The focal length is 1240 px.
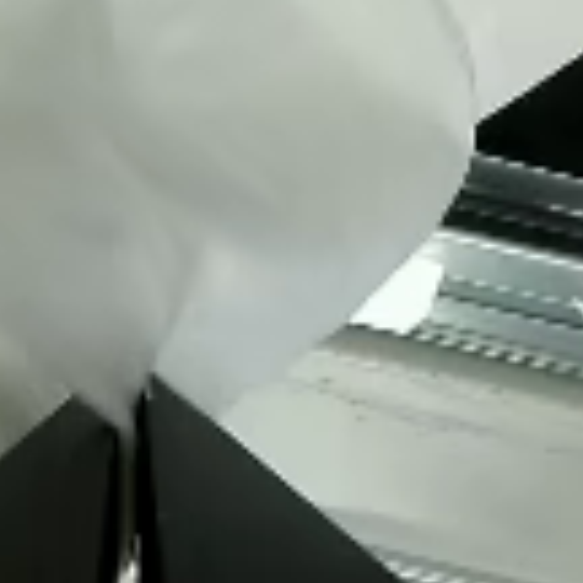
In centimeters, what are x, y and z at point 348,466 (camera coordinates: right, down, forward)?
(1.8, 5.7, 40.8)

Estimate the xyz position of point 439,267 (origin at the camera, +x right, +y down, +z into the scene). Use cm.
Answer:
(4.3, -0.7, 37.0)

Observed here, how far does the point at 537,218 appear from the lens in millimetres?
360

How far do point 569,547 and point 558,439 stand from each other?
4.4cm

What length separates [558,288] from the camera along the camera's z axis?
372mm

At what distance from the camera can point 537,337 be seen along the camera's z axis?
0.381 meters

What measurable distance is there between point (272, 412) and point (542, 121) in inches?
4.87

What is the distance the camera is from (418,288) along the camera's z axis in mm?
373

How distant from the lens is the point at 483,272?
37.0 centimetres

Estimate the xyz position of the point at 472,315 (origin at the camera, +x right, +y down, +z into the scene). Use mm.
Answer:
(53, 7, 378)

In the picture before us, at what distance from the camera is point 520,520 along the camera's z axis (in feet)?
1.368

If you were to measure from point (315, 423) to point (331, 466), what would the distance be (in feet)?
0.059

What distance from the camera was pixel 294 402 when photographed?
15.57 inches

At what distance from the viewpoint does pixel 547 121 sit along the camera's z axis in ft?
1.127

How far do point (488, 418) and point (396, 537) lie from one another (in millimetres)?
56

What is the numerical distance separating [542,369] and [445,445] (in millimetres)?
40

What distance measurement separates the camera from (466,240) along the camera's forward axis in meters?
0.365

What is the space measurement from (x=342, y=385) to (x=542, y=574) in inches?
3.90
